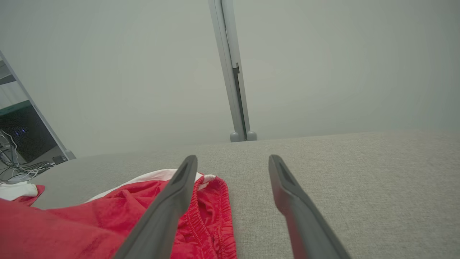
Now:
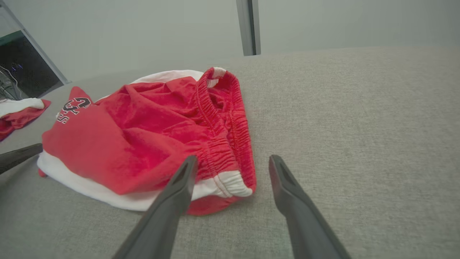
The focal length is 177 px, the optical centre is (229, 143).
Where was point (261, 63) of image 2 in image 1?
[248, 156]
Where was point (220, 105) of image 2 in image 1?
[210, 213]
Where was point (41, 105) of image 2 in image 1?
[35, 193]
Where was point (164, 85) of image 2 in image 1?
[158, 184]
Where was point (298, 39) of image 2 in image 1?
[282, 118]
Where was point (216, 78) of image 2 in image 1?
[206, 182]
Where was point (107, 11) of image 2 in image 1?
[115, 96]
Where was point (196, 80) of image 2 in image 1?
hidden
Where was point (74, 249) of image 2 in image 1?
out of view
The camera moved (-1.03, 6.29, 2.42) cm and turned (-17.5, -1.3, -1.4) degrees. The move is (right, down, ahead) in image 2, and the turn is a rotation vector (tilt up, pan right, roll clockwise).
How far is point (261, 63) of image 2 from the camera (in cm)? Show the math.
Match in image 1: (248, 156)
Lens distortion: small
Corrected for the turn = (248, 156) rotated by (17.5, 1.3, 1.4) degrees = (253, 102)
Shift in y = 102 - 63 = 39 px
Pixels from centre = 102 - 143 = -41 px
Depth = (focal length * move down - pixels from centre * move ahead) / shift = (177 * 6.29 - (-41) * 2.42) / 39 = (1113.33 - (-99.22)) / 39 = 1212.55 / 39 = 31.1 cm
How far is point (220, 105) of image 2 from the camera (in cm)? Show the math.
Match in image 1: (210, 213)
Lens distortion: small
Corrected for the turn = (210, 213) rotated by (17.5, 1.3, 1.4) degrees = (214, 155)
Shift in y = 155 - 105 = 50 px
Pixels from centre = 155 - 143 = 12 px
Depth = (focal length * move down - pixels from centre * move ahead) / shift = (177 * 6.29 - 12 * 2.42) / 50 = (1113.33 - 29.04) / 50 = 1084.29 / 50 = 21.7 cm
